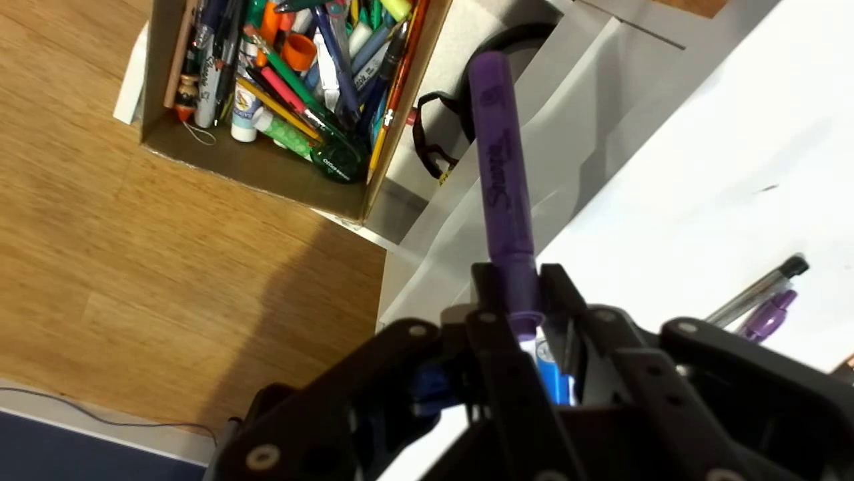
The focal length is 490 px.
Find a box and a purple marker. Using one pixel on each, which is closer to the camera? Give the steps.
Box: at (256, 164), depth: about 45.2 cm
Purple marker: at (502, 181), depth: about 17.3 cm
Depths: 17.3 < 45.2
Closer to the camera: purple marker
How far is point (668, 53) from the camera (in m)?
0.245
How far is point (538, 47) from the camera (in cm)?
52.3
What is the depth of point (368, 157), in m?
0.471
